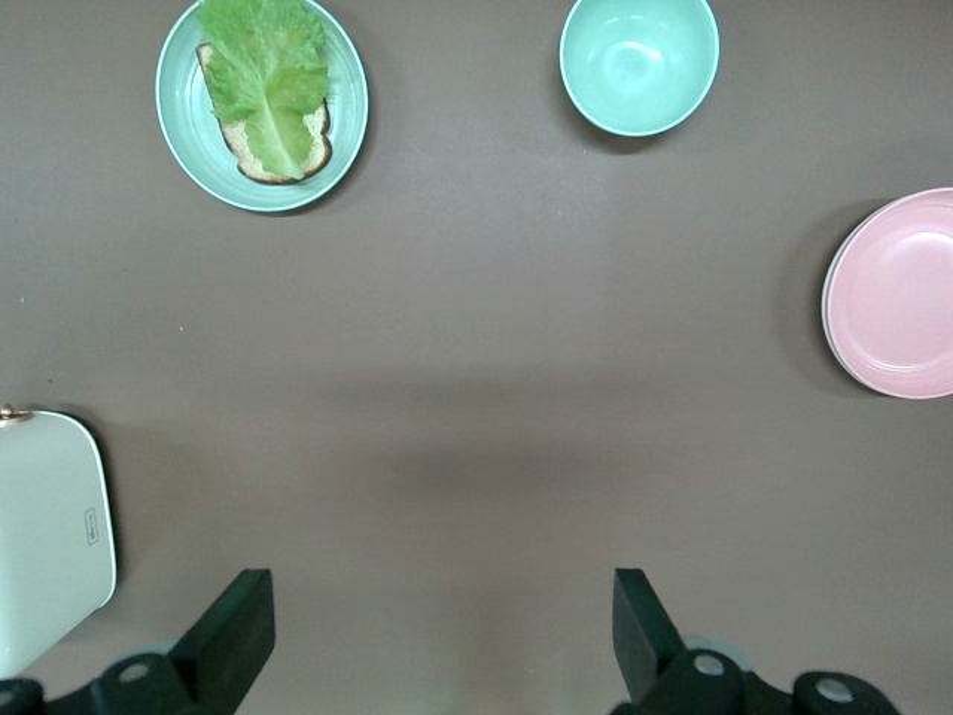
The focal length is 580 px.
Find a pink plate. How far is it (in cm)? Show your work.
Location: (897, 292)
Edge pixels: (886, 204), (886, 393)
Apparent span = 393 - 204 = 189 px
True span: about 18.0 cm
Distance from the camera = focal length * true span / apparent span = 580 * 18.0 / 189 = 55.2 cm
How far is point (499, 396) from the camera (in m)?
0.596
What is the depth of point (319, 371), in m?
0.600
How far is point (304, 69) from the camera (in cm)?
51.6
